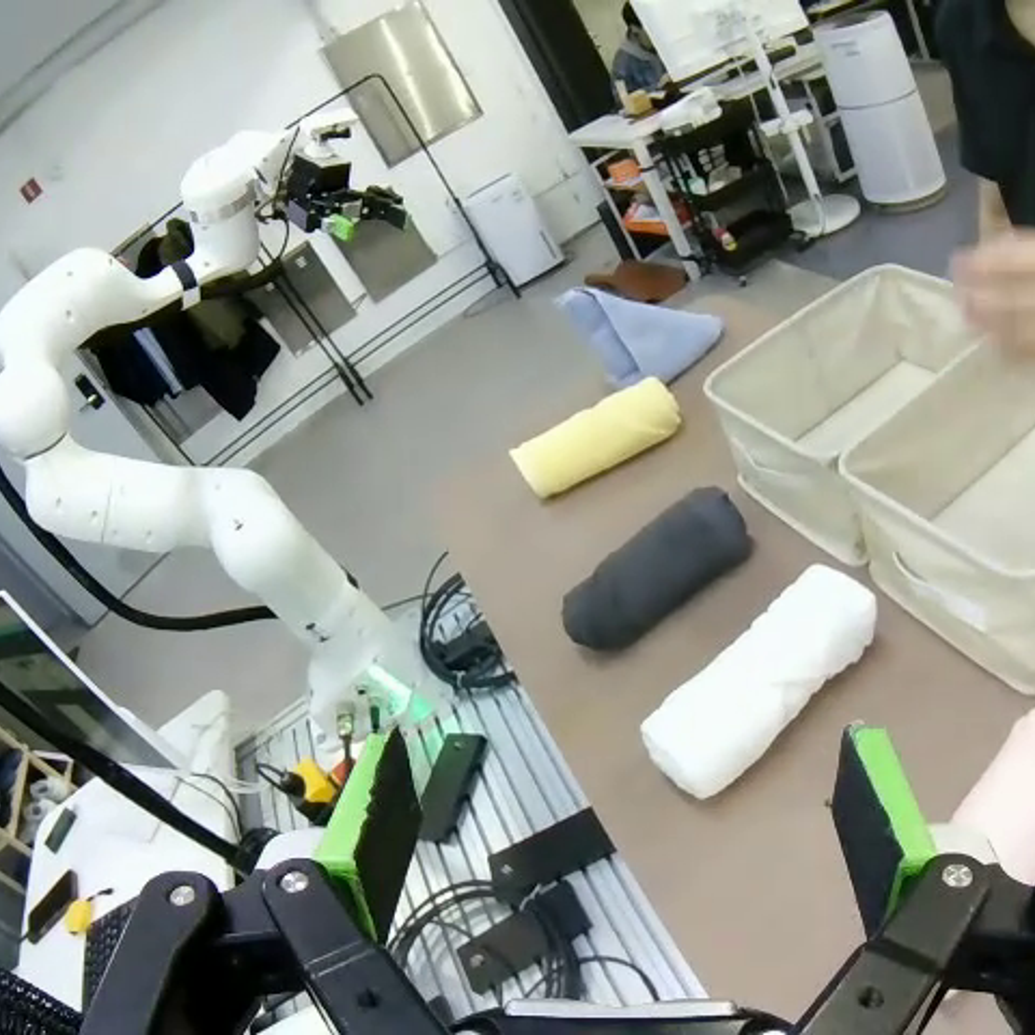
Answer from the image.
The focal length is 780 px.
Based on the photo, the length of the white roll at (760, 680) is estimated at 220 mm.
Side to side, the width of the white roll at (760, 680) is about 78 mm.
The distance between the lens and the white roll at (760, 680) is 608 mm.
